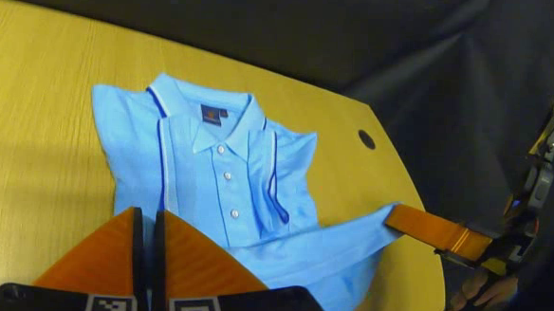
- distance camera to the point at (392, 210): 342 millimeters
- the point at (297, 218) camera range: 327 millimeters
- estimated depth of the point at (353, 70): 645 millimeters
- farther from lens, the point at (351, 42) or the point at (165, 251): the point at (351, 42)
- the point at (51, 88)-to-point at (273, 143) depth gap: 142 millimeters
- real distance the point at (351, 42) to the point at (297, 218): 403 millimeters
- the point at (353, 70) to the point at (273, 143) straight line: 378 millimeters
